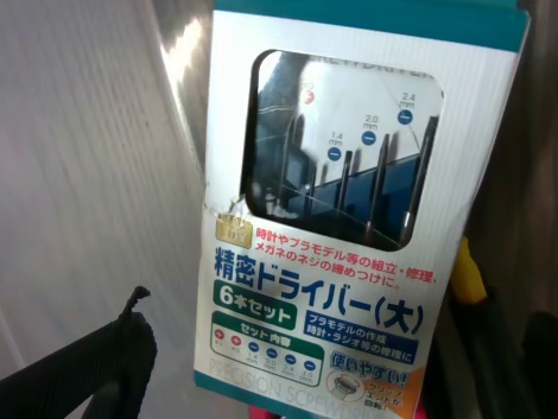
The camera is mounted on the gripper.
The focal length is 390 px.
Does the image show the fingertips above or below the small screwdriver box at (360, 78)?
below
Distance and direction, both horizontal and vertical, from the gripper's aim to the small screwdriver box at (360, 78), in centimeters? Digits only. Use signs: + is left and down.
[-0.6, -6.0]
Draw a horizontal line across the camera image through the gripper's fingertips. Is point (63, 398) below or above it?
below
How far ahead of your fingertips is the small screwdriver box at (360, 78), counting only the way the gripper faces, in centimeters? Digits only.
2.6
